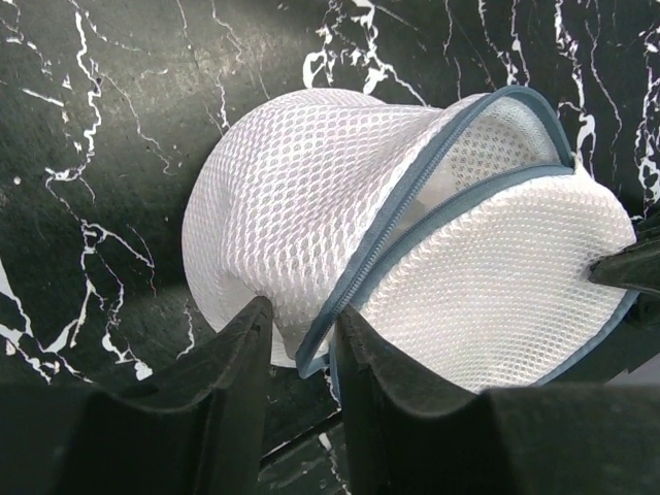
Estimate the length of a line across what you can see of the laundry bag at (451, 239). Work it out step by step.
Physical size ≈ 21.0 cm
Opposite edges: (182, 242), (634, 237)
Size in pixels = √((634 − 182)² + (242 − 237)²) = 452 px
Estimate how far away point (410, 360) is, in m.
0.091
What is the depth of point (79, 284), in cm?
22.7
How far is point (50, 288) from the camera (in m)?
0.222
